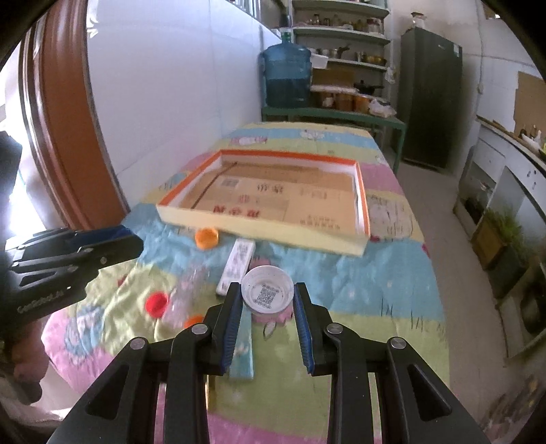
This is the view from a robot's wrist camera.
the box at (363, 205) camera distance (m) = 0.27
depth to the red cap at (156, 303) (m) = 0.19
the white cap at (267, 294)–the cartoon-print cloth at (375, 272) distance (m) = 0.16
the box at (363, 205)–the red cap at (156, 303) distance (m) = 0.29
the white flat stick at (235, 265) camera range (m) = 0.23
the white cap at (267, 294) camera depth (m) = 0.12
